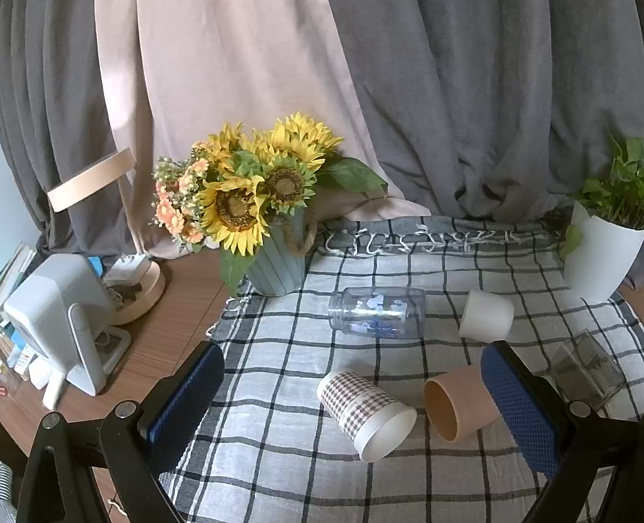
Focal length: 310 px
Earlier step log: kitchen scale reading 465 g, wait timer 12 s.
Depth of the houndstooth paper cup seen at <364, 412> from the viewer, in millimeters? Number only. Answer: 259
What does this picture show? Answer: A gripper faces a table with several cups lying on a checked cloth, a vase of sunflowers, a potted plant and a lamp, with curtains behind.
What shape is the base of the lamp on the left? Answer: Round, like a disc
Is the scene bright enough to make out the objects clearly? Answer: Yes, the scene is evenly lit and the objects are easy to make out.
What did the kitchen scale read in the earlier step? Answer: 465 g
